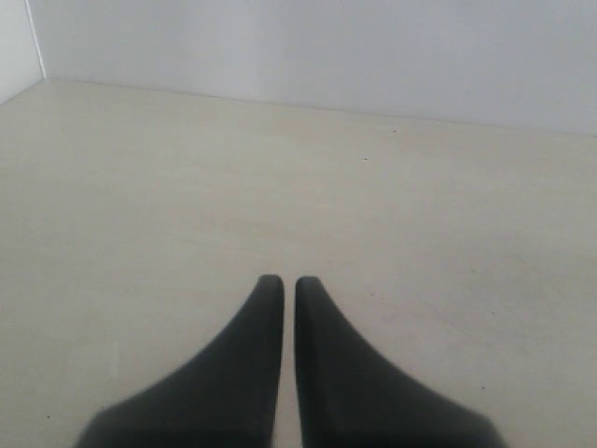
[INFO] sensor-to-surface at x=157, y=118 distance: 587 mm.
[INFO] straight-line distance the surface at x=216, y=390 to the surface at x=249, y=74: 582 mm.
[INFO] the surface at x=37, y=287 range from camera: 349 mm.
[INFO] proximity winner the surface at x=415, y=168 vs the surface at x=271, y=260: The surface at x=271, y=260.
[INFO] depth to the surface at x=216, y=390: 62 mm.
